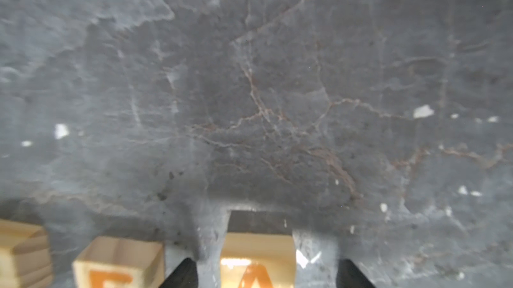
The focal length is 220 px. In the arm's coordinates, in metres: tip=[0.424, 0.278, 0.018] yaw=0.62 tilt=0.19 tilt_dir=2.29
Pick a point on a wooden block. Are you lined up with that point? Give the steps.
Wooden block: at (259, 251)
Going straight down, the gripper lands at: (271, 268)
Offset right in the picture ≈ -0.005 m
Offset up in the picture ≈ 0.013 m
Picture right, in the arm's axes = (cos(yaw), sin(yaw)) = (cos(0.62), sin(0.62)) = (0.814, 0.581)
Picture up, in the arm's axes = (-sin(yaw), cos(yaw)) = (-0.581, 0.814)
Move = offset right * picture right + offset up * picture up = -0.005 * (0.814, 0.581) + 0.013 * (-0.581, 0.814) = (-0.012, 0.008) m
New position = tip + move = (0.424, 0.278) + (-0.012, 0.008) = (0.412, 0.286) m
Length of the move = sqrt((-0.012)^2 + 0.008^2) = 0.014 m
Lined up (within 0.02 m)? 0.014 < 0.02, so yes
